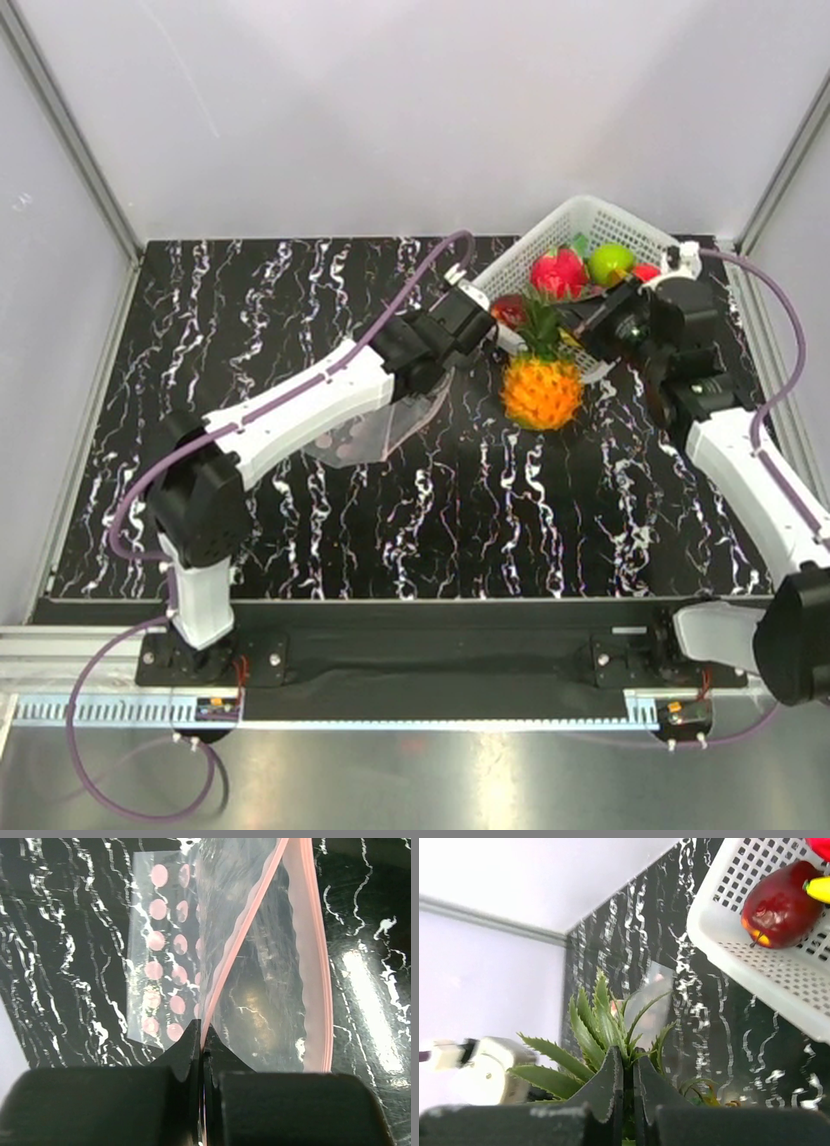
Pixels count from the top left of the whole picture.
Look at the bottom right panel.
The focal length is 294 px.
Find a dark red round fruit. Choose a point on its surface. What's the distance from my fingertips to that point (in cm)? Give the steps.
Where the fingertips would meet: at (629, 1054), depth ≈ 14.9 cm
Dark red round fruit: at (780, 906), depth ≈ 28.8 cm
Ahead = object depth - fingertip depth = 28.8 - 14.9 = 13.9 cm
Right of the fingertips ≈ 14.8 cm
Down from the fingertips ≈ -12.8 cm
Total distance = √(ahead² + right² + down²) = √(13.9² + 14.8² + (-12.8)²) = 24.0 cm
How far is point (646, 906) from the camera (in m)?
0.592
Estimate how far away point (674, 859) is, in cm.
53.9
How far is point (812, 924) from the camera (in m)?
0.289
